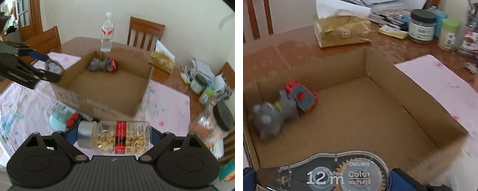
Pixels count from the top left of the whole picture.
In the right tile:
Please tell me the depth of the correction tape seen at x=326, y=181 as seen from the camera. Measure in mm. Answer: Approximately 131 mm.
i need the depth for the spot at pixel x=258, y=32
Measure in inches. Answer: 44.5 in.
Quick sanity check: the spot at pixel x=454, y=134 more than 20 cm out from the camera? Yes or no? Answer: yes
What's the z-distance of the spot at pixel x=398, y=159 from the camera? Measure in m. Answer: It's about 0.314 m away.
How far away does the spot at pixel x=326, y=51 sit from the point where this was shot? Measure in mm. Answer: That's 557 mm.
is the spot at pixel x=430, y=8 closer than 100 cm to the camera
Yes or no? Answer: yes
